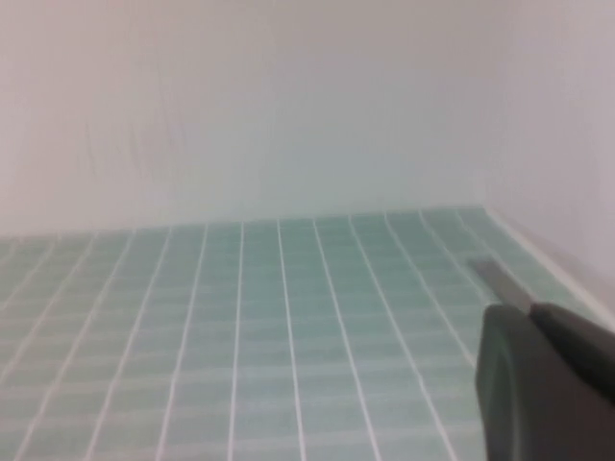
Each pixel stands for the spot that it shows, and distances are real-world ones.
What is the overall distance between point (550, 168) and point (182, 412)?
0.562 m

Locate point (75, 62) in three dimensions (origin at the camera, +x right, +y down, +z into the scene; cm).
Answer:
(-25.7, -20.2, 65.8)

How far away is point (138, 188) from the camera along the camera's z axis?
0.717m

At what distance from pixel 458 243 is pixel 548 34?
0.867 ft

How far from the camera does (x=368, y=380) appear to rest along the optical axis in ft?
1.428

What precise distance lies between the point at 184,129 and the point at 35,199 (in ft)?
0.667

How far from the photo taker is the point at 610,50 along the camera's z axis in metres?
0.693

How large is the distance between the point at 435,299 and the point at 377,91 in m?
0.274

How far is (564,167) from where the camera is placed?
0.744 meters

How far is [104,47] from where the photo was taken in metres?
0.654

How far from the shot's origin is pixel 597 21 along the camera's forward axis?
26.73 inches

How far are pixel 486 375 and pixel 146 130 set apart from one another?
0.637 metres

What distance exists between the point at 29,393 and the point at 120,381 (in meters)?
0.064

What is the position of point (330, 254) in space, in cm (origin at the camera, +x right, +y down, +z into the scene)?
(2.8, 1.2, 65.9)

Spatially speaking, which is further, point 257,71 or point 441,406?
point 257,71

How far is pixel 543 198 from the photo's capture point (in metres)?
0.757

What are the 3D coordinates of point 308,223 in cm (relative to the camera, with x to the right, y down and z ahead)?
(0.4, -2.6, 75.3)

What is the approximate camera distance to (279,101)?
27.15 inches

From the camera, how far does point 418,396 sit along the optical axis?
0.424 meters

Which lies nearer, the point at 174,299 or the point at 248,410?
the point at 248,410
